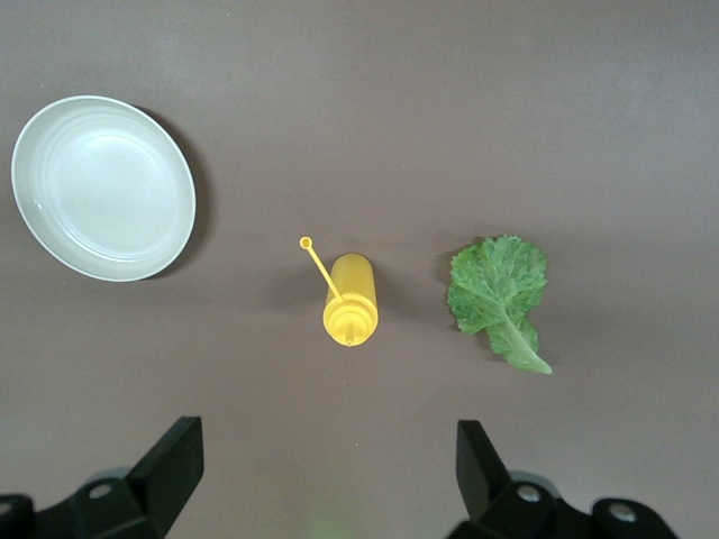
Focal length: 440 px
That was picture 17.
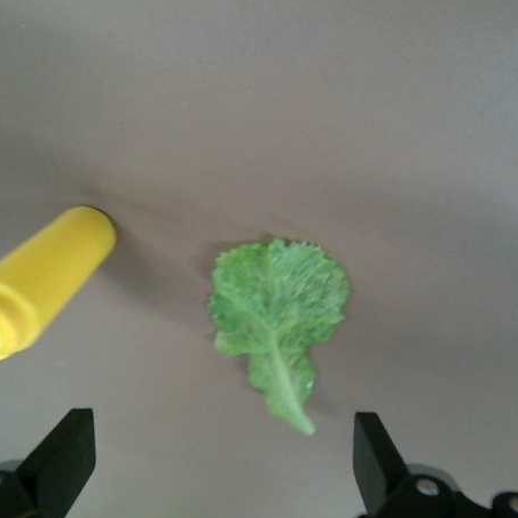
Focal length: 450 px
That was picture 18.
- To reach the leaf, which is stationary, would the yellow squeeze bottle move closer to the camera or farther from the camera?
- Farther.
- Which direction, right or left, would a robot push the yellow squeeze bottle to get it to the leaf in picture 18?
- Right.
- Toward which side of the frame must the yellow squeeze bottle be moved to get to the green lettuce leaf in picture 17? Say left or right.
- Right.
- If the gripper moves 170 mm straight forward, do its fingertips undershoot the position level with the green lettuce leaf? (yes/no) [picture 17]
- Yes.
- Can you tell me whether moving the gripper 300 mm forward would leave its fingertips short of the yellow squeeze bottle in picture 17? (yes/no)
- No.
